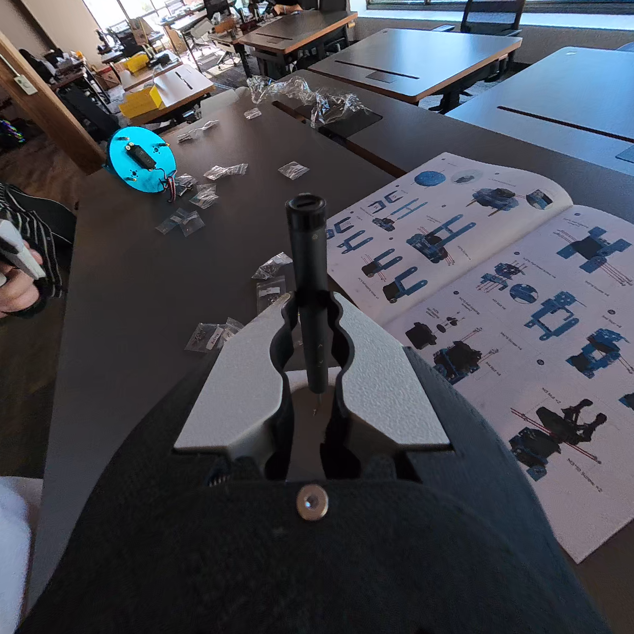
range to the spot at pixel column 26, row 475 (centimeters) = 152.1
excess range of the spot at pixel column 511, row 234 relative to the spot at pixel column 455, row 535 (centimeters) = 26.2
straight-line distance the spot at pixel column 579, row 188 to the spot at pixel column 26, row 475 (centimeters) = 254.6
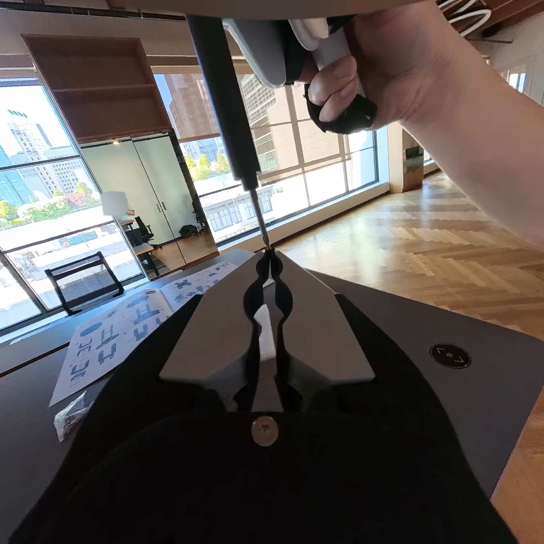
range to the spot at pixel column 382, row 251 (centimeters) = 290.8
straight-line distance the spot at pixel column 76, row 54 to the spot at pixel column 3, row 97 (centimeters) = 86.3
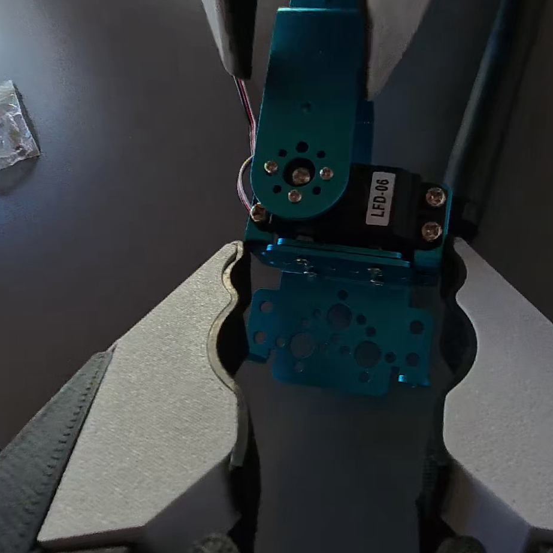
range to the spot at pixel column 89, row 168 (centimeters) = 23.6
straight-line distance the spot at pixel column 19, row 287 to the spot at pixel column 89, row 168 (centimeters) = 6.0
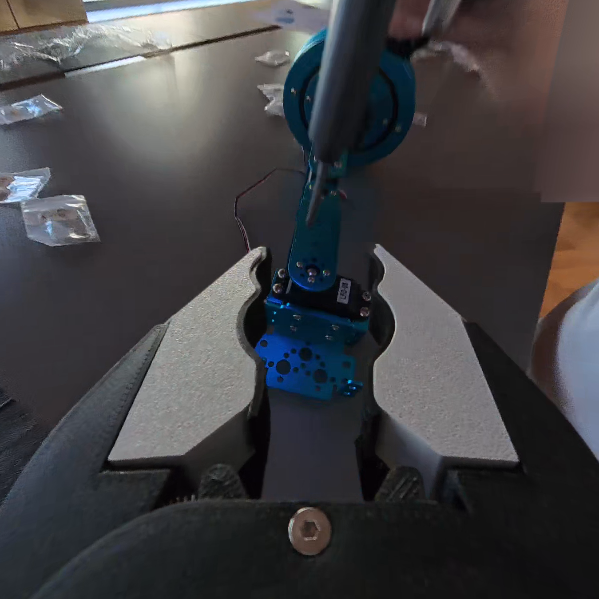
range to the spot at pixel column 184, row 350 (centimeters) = 8.8
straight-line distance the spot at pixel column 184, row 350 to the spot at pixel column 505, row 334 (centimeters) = 22.8
